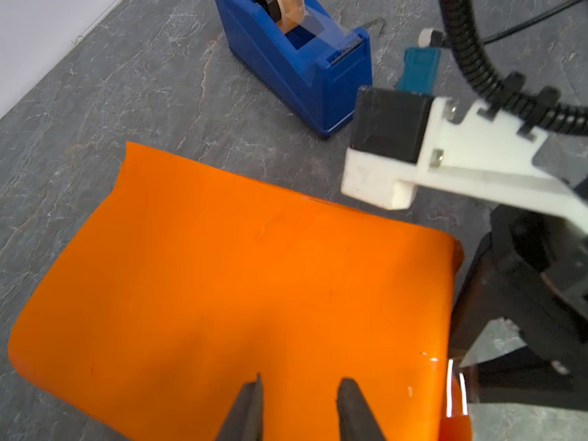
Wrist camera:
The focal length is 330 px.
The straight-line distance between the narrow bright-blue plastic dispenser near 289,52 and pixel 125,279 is 19 cm.
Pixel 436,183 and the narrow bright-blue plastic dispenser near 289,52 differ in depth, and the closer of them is pixel 436,183.
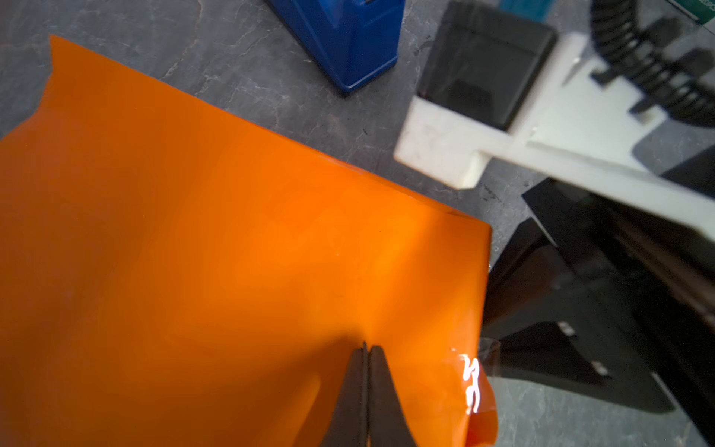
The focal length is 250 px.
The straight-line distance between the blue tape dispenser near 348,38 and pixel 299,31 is 6 cm.
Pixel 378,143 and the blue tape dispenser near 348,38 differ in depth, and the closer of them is the blue tape dispenser near 348,38.
